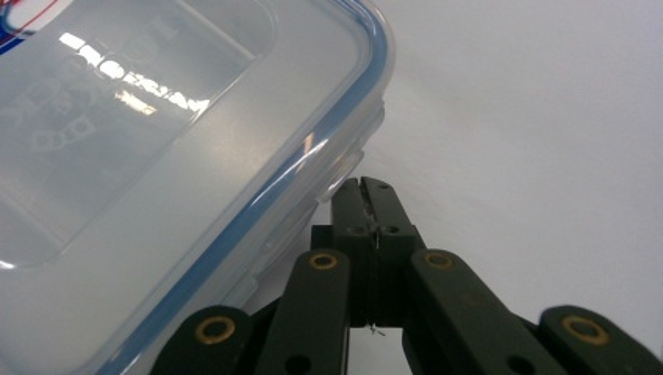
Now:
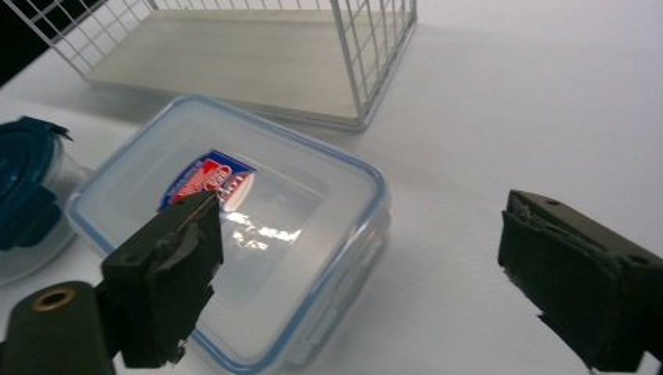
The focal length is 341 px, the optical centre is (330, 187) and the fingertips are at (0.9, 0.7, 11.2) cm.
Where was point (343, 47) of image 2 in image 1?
out of view
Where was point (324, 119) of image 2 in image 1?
out of view
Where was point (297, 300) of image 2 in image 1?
[189, 251]
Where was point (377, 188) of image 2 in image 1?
[371, 56]
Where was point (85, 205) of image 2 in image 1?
out of view
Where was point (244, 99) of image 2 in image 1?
out of view
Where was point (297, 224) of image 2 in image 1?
[202, 89]
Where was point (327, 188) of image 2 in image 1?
[266, 36]
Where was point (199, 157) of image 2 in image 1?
out of view
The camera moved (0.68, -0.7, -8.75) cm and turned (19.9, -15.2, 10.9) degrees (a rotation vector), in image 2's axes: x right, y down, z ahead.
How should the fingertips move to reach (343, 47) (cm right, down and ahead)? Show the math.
Match in image 1: out of view, so can't triangulate
Estimated depth ≈ 22.5 cm
Right of the camera = (x - centre x) × depth / focal length = (343 - 330) × 22.5 / 341 = 0.9 cm
Down from the camera = (y - centre y) × depth / focal length = (47 - 187) × 22.5 / 341 = -9.2 cm
From the fingertips = (right, down, depth) - fingertips = (0.9, -9.2, 22.5) - (0.9, 0.7, 11.2) = (0.0, -9.9, 11.3) cm
If I closed now, would that point be between the fingertips? no
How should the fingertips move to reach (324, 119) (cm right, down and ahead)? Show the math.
Match in image 1: out of view, so can't triangulate
Estimated depth ≈ 30.1 cm
Right of the camera = (x - centre x) × depth / focal length = (324 - 330) × 30.1 / 341 = -0.5 cm
Down from the camera = (y - centre y) × depth / focal length = (119 - 187) × 30.1 / 341 = -6.0 cm
From the fingertips = (right, down, depth) - fingertips = (-0.5, -6.0, 30.1) - (0.9, 0.7, 11.2) = (-1.4, -6.7, 18.9) cm
If I closed now, would that point be between the fingertips? no
